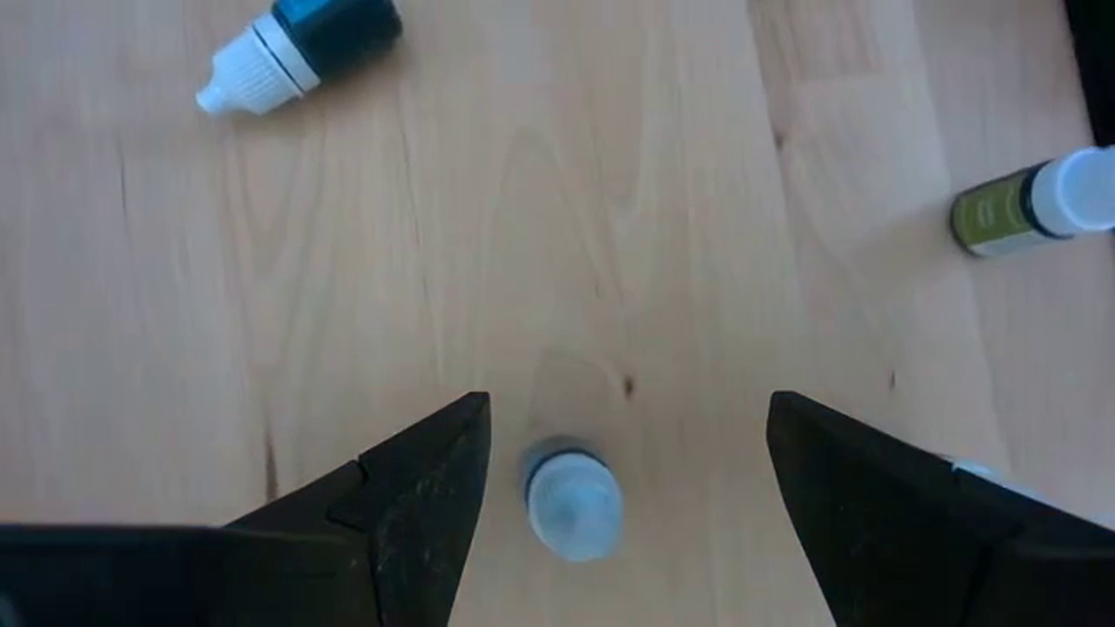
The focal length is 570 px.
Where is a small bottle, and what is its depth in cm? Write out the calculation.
Pixel: (572, 502)
Opposite edges: (574, 446), (574, 561)
Apparent size = 561 - 446 = 115 px
True size ≈ 2.2 cm
Distance = focal length · true size / apparent size = 570 · 2.2 / 115 = 10.9 cm
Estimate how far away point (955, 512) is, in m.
0.06
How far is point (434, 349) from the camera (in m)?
0.14
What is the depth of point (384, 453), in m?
0.08
